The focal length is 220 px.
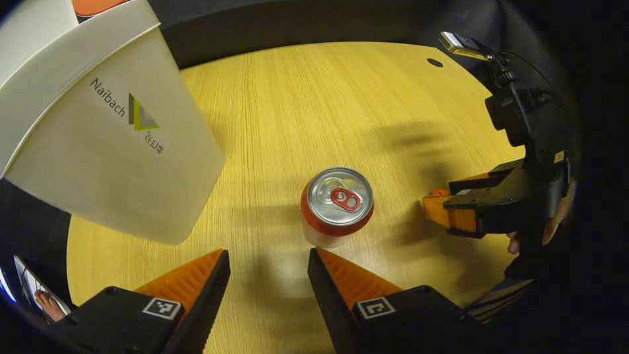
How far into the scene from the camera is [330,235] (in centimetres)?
15.4

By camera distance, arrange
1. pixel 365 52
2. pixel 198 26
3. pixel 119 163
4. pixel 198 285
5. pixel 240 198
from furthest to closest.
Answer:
pixel 365 52, pixel 198 26, pixel 240 198, pixel 119 163, pixel 198 285

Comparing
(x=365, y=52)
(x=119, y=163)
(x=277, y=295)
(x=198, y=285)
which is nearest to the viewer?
(x=198, y=285)

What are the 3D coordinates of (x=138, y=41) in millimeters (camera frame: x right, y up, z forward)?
(-129, 122, 86)

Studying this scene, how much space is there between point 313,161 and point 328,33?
0.442 metres

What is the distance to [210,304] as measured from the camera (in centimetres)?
8.3

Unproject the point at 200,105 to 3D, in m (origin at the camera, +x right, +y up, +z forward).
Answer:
(-0.225, 0.167, 0.358)

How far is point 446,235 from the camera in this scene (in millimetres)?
248

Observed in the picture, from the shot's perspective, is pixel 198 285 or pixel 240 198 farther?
pixel 240 198

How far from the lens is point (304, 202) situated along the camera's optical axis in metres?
0.158

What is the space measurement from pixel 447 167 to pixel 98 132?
43.0 centimetres

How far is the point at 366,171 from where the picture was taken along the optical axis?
0.292m

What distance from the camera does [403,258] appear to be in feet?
0.765

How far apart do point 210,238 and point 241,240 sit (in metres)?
0.043

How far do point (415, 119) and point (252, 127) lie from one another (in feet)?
0.967

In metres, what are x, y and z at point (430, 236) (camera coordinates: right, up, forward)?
(0.162, -0.092, 0.247)

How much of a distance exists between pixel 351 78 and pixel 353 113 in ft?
0.402

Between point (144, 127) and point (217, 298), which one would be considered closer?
point (217, 298)

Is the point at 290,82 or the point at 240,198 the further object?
the point at 290,82

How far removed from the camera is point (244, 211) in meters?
0.259

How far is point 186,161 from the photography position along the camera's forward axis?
0.203 meters

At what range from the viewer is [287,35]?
426 mm

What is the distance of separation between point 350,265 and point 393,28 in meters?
0.684
